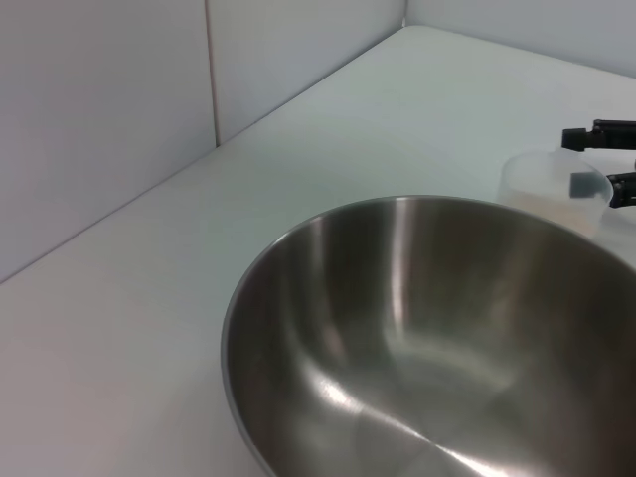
Question: What is the depth value of the bowl at (428,338)? Roughly is fine.
Answer: 38 cm or so.

Question: Work out whether point (410,202) or point (323,200) is the more distant one.
Answer: Point (323,200) is further away.

Question: How much extra distance from the camera does point (416,33) have compared with point (424,89)? Roughly is fine.
Answer: About 12 cm.

Question: Depth of point (570,242) from the viewer? Roughly is fine.
Answer: 34 cm or so.

Question: How much is the distance from point (392,202) to the bowl at (428,338)? Roughly is fine.
Answer: roughly 9 cm

Question: Using depth, how far is point (570,242) from point (424,89)? Roughly is fine.
Answer: That's roughly 36 cm.

